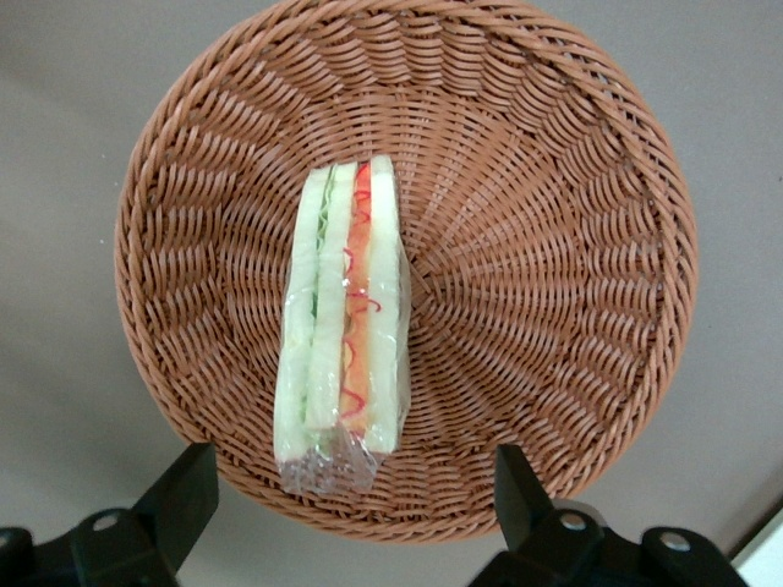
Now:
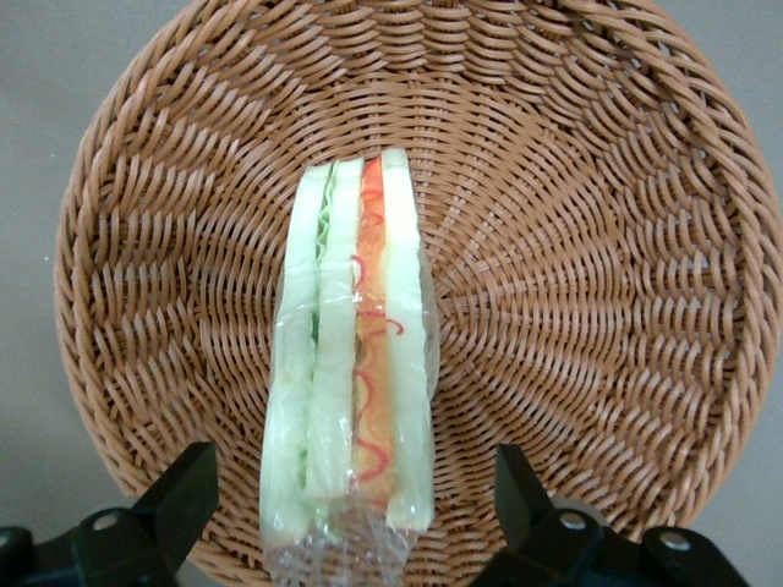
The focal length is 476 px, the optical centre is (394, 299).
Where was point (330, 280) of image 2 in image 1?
[327, 268]
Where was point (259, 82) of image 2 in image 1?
[271, 99]
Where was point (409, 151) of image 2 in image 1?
[395, 154]
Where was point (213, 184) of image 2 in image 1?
[235, 181]
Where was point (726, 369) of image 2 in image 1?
[649, 339]
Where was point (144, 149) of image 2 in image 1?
[180, 158]
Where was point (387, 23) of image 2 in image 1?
[374, 51]
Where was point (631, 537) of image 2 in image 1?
[569, 470]
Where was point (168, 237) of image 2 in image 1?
[200, 226]
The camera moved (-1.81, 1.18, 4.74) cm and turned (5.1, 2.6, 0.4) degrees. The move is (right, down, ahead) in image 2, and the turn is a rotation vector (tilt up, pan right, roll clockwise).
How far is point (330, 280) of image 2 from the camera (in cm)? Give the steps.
In image 1: (327, 268)
Lens distortion: small
With the camera's turn undone = (327, 268) rotated by (-5.1, -2.6, -0.4) degrees = (305, 311)
Shift in y = 311 - 280 = 31 px
Pixels from centre = 311 - 299 = 12 px
Depth = (focal length * move down - pixels from centre * move ahead) / shift = (476 * 1.18 - 12 * 4.74) / 31 = (561.68 - 56.88) / 31 = 504.8 / 31 = 16.3 cm
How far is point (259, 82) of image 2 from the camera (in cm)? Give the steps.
In image 1: (271, 99)
Lens distortion: small
With the camera's turn undone = (271, 99) rotated by (-5.1, -2.6, -0.4) degrees = (251, 146)
Shift in y = 146 - 82 = 64 px
Pixels from centre = 146 - 299 = -153 px
Depth = (focal length * move down - pixels from centre * move ahead) / shift = (476 * 1.18 - (-153) * 4.74) / 64 = (561.68 - (-725.22)) / 64 = 1286.9 / 64 = 20.1 cm
